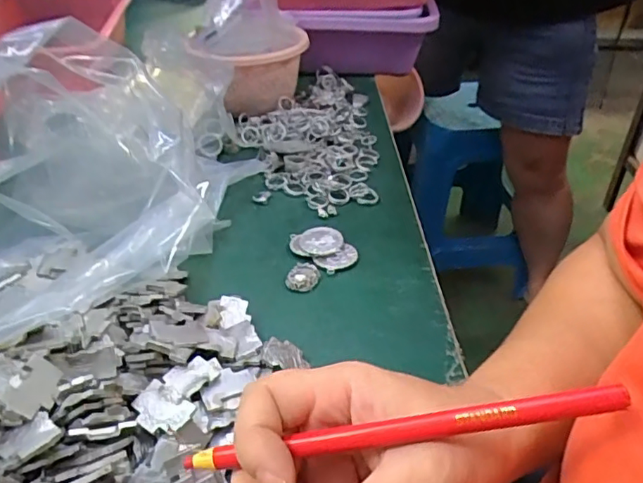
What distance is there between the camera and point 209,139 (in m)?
0.58

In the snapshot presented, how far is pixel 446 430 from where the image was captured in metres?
0.20

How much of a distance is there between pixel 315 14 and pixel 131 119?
31.9cm

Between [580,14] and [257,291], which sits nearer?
[257,291]

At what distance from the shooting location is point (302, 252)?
466 millimetres

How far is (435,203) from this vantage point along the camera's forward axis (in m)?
1.21

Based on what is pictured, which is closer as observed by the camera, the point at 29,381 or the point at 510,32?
the point at 29,381

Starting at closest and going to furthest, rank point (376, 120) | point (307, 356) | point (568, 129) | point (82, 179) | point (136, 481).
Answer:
point (136, 481), point (307, 356), point (82, 179), point (376, 120), point (568, 129)

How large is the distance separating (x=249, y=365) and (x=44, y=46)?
0.24 metres

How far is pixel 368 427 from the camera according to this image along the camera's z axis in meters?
0.20

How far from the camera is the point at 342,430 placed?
203 mm

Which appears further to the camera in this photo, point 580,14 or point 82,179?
point 580,14

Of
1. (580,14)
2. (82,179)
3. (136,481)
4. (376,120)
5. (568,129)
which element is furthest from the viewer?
(568,129)

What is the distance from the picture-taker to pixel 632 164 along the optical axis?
1.50 m

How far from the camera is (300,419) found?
20.8 cm

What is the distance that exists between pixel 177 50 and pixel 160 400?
374mm

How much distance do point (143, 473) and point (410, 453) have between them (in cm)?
16.2

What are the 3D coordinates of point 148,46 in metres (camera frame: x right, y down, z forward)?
(-0.173, -0.195, 0.552)

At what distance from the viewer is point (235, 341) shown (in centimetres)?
36.8

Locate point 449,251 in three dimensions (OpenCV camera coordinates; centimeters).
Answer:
(30.0, 2.4, 129.2)

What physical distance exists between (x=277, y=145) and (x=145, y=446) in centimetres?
35.6

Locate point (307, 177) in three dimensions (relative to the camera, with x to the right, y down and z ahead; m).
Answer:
(-0.014, -0.065, 0.558)

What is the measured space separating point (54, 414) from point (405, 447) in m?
0.19
